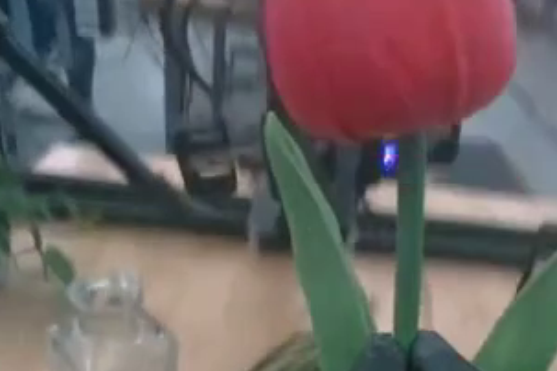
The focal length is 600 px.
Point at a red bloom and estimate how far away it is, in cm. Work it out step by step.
Position in the image: (386, 19)
Endpoints: (267, 44), (515, 44)
Size in the image = 515 - 267 = 248 px
Actual size ≈ 3.9 cm
Depth = focal length * actual size / size in the image = 600 * 3.9 / 248 = 9.4 cm
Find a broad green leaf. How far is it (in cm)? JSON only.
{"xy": [517, 353], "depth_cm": 12.7}
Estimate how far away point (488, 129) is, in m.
3.404
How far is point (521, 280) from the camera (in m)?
0.684
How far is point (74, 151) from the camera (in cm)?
78.1
